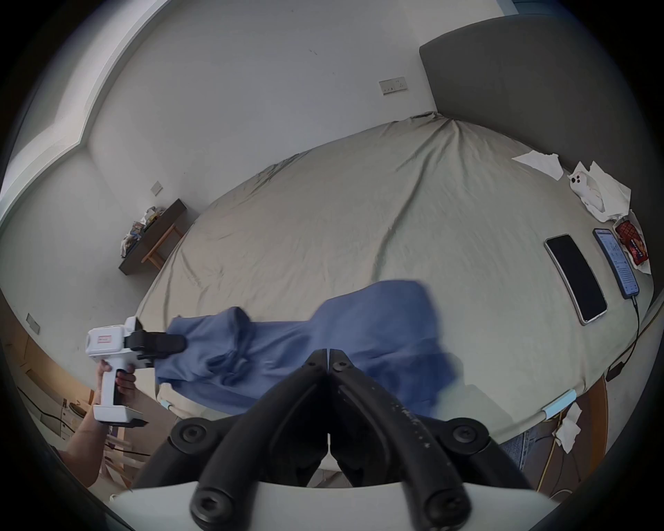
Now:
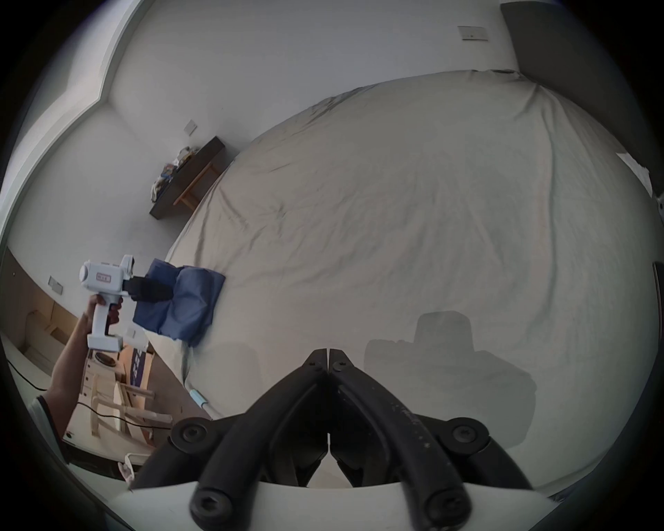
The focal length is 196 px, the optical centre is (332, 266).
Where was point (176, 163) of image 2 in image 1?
[144, 222]
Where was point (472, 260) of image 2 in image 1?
[315, 292]
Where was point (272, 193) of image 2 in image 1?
[217, 258]
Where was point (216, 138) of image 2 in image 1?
[179, 200]
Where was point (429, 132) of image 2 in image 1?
[322, 201]
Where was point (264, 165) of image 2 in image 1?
[215, 233]
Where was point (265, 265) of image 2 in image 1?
[210, 310]
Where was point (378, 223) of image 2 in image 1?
[271, 277]
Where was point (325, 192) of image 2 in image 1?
[248, 258]
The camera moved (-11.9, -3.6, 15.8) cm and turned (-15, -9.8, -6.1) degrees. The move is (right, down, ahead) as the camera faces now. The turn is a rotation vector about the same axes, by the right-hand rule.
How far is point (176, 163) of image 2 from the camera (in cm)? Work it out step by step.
Match in image 1: (144, 222)
Lens distortion: too large to triangulate
Depth: about 121.8 cm
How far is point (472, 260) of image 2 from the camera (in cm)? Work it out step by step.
Match in image 1: (315, 292)
Lens distortion: too large to triangulate
Depth: about 17.4 cm
